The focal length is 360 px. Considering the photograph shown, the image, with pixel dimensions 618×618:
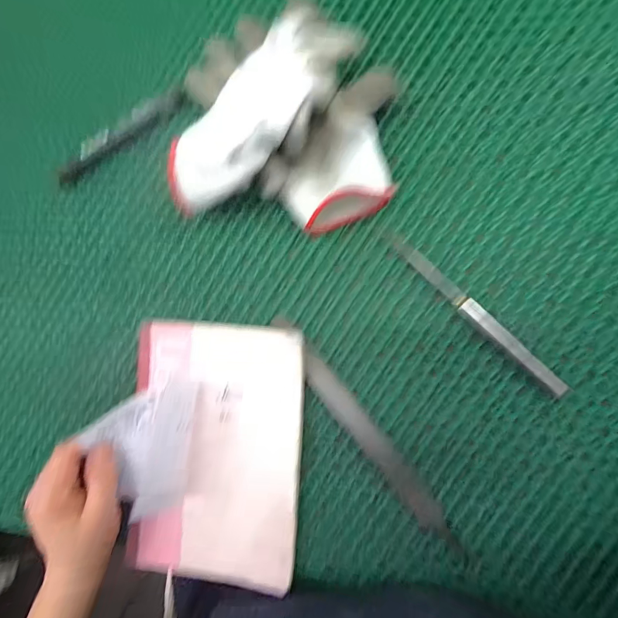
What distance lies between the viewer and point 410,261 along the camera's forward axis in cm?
29.4

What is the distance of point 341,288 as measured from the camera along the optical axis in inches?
12.11

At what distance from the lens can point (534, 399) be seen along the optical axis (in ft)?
0.913

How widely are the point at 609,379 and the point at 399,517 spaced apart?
0.627 ft

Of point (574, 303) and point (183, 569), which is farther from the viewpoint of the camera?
point (183, 569)

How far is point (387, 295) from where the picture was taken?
0.300 meters

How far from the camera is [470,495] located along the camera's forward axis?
28.5cm

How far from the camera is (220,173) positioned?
276 millimetres

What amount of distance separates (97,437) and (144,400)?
44mm

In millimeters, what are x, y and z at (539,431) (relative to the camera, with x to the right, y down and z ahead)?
(177, 94, 278)

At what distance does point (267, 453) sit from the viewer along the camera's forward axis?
303 mm

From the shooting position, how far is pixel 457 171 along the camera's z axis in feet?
0.958

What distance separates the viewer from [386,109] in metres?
0.301

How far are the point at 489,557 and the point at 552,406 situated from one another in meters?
0.126

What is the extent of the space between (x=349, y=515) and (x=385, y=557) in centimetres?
4.2

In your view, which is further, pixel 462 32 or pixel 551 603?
pixel 462 32

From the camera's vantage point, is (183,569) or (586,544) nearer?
(586,544)

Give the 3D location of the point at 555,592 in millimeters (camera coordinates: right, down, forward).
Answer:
(179, 206, 265)

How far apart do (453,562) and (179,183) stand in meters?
0.365

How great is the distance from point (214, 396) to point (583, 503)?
298 millimetres

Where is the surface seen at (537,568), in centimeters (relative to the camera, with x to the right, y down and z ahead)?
(17.1, 19.4, 27.2)
